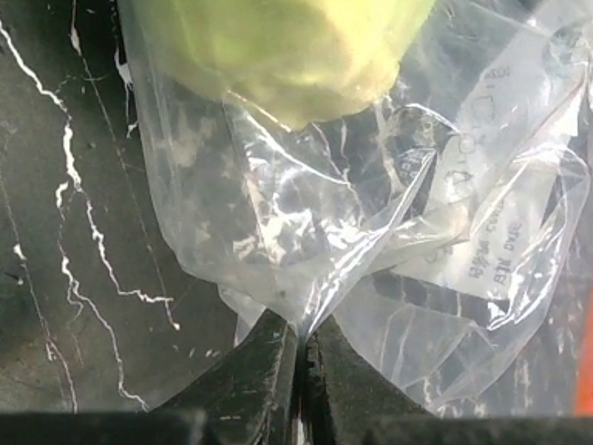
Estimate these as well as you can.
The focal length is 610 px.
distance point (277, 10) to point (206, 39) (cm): 2
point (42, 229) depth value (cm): 17
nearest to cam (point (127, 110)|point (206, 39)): point (206, 39)
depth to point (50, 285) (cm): 17
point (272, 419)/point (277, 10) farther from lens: point (277, 10)
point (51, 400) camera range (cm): 17
